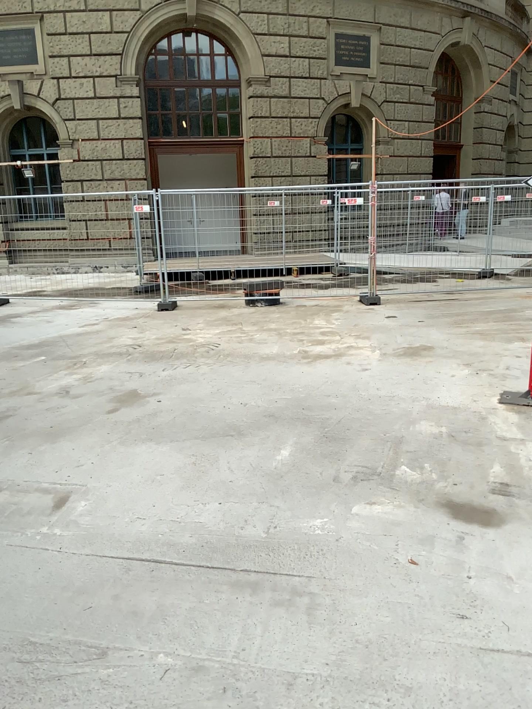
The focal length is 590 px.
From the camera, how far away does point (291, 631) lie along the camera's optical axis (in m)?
2.06

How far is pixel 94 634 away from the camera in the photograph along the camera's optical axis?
207cm

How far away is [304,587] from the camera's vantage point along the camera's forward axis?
7.54 feet

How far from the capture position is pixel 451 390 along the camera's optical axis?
192 inches

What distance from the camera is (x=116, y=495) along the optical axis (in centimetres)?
310

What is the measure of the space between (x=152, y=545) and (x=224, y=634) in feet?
2.22

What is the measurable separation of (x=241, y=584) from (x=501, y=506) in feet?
4.65

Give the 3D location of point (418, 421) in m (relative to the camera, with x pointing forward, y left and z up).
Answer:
(4.18, -1.08, -0.49)

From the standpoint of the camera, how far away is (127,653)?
6.46 feet

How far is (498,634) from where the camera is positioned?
2.03m

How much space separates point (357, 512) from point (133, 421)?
2010mm

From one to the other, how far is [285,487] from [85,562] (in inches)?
43.8

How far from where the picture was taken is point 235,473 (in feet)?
11.0

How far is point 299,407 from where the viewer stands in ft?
14.9

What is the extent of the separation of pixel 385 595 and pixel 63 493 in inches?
70.6

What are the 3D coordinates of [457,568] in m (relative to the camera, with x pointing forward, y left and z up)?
(2.42, -0.78, -0.89)

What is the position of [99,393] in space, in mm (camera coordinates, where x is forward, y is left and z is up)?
(4906, 1396, -341)
